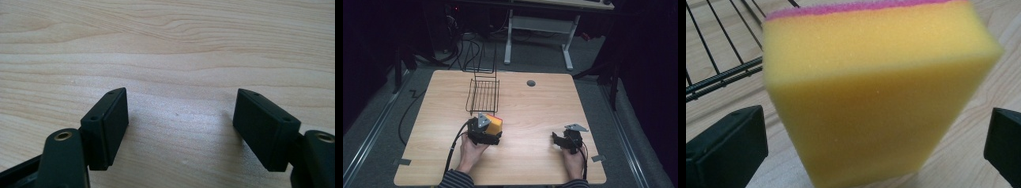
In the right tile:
The true width of the sponge located at (876, 89) is 2.6 inches.
Measured from the camera, the sponge located at (876, 89) is 2.5 inches away.
